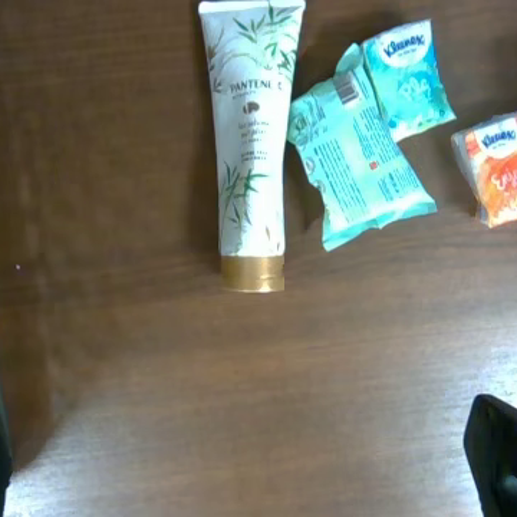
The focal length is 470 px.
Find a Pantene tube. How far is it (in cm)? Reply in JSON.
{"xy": [249, 28], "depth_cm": 32.9}
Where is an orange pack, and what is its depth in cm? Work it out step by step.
Pixel: (494, 145)
Edges: (489, 122), (516, 219)
Span in pixels = sqrt((516 - 489)**2 + (219 - 122)**2) = 101 px
True span ~ 7.4 cm
Distance = focal length * true span / span in pixels = 470 * 7.4 / 101 = 34.4 cm
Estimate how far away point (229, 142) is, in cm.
33.1
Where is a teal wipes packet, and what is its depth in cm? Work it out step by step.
Pixel: (361, 174)
Edges: (325, 81), (380, 227)
Span in pixels = sqrt((380 - 325)**2 + (227 - 81)**2) = 156 px
True span ~ 11.0 cm
Distance = focal length * true span / span in pixels = 470 * 11.0 / 156 = 33.1 cm
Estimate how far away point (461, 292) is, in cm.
38.2
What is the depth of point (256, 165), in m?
0.320
